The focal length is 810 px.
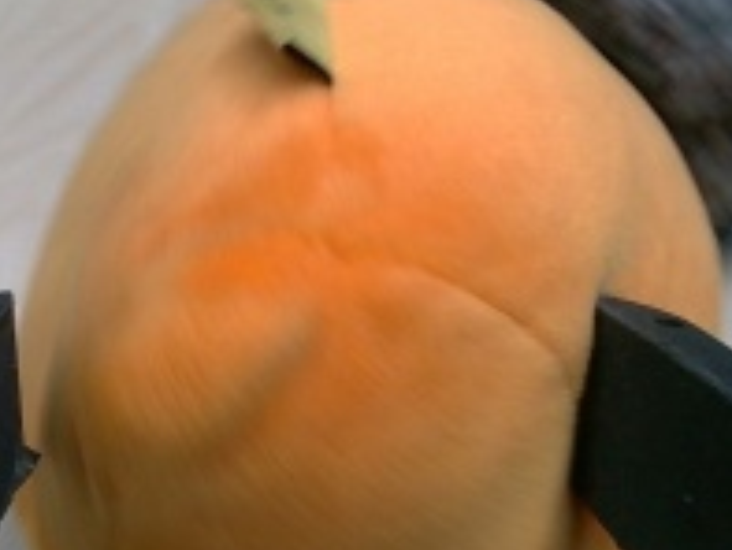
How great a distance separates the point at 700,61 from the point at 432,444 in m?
0.102

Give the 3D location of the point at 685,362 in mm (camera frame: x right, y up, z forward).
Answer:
(30, -8, 83)

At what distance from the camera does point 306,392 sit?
0.080m

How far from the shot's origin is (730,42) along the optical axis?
0.153 m

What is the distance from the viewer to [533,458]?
3.47 inches

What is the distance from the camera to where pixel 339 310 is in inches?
3.22

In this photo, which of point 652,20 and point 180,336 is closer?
point 180,336

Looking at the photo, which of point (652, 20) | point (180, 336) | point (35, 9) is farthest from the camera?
point (35, 9)

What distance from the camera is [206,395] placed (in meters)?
0.078

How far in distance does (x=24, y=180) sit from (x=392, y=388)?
0.194 m

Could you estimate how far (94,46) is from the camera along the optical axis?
11.08 inches

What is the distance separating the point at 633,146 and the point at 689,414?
3.6cm

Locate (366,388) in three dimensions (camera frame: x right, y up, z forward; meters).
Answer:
(0.000, -0.011, 0.081)

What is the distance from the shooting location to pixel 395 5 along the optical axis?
0.096 metres

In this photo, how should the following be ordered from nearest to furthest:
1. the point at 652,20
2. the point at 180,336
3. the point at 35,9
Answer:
the point at 180,336 < the point at 652,20 < the point at 35,9

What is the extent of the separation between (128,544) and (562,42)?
0.253 feet

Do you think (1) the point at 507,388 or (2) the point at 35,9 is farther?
(2) the point at 35,9

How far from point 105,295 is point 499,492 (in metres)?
0.046

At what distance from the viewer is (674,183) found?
11.3 cm

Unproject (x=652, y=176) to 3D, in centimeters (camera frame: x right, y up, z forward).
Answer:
(3.4, 1.2, 10.6)

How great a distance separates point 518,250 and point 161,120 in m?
0.043

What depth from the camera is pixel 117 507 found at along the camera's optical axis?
8.2cm
